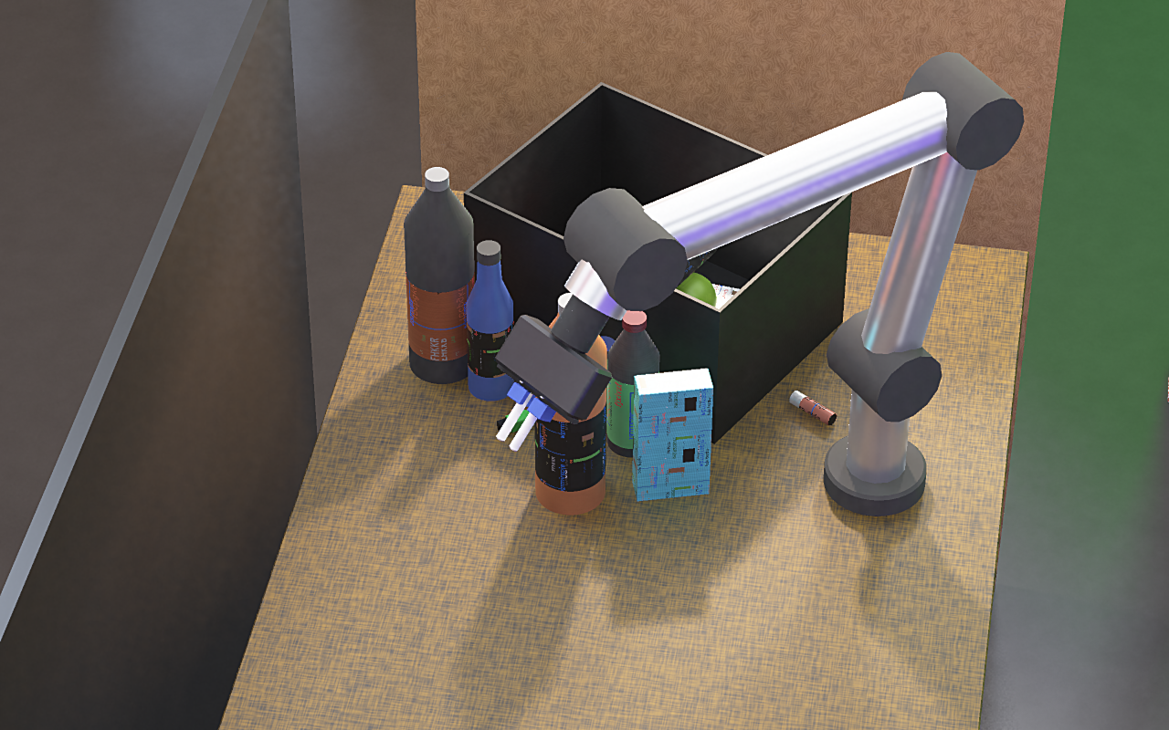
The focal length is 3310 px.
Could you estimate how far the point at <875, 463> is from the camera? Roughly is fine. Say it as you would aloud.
four hundred nine centimetres
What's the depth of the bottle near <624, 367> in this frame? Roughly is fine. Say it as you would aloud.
four hundred eleven centimetres
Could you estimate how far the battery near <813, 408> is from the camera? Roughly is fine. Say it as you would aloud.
four hundred twenty-five centimetres
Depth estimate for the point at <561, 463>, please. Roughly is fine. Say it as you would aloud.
four hundred seven centimetres
